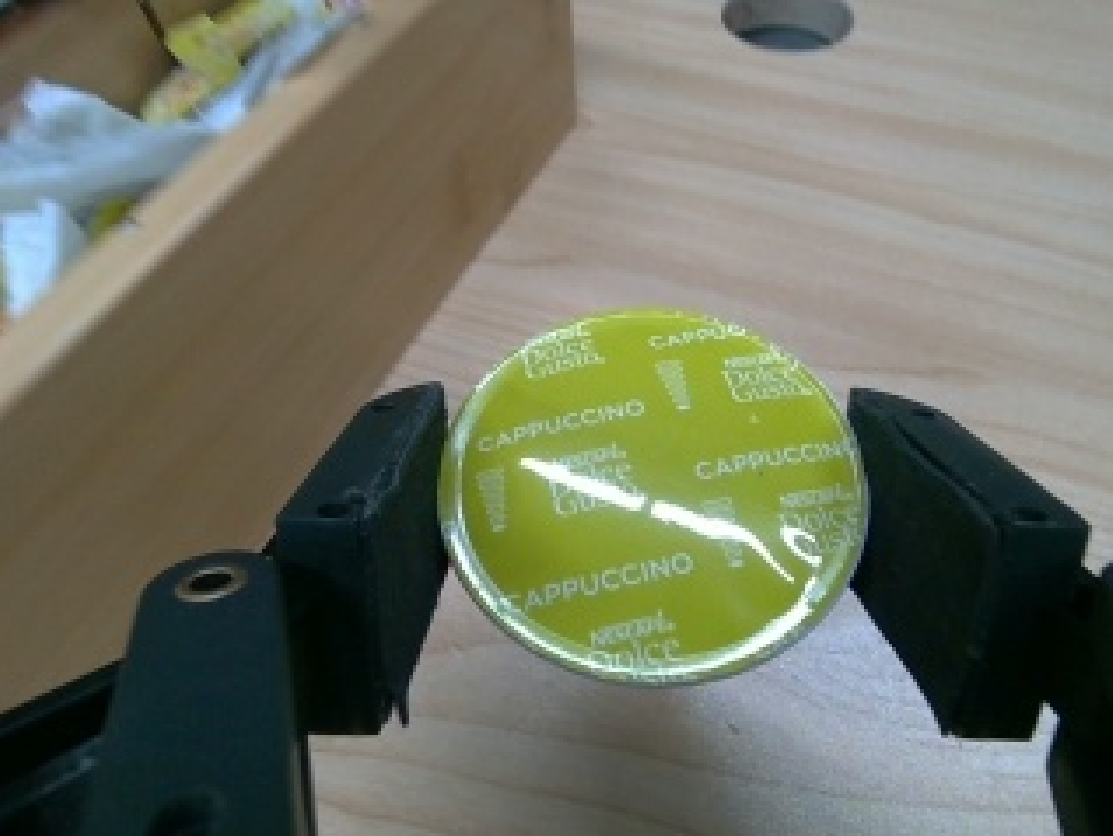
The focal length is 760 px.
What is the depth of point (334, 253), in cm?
16.4
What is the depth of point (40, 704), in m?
0.061
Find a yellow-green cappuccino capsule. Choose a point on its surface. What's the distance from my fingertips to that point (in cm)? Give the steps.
Where the fingertips would meet: at (643, 463), depth ≈ 11.2 cm
Yellow-green cappuccino capsule: at (652, 487), depth ≈ 8.2 cm
Forward = object depth − fingertip depth = 8.2 − 11.2 = -3.0 cm
Right of the fingertips ≈ -0.1 cm
Down from the fingertips ≈ 0.1 cm
Total distance = √(forward² + right² + down²) = √((-3.0)² + (-0.1)² + 0.1²) = 3.0 cm
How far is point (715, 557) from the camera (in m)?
0.078
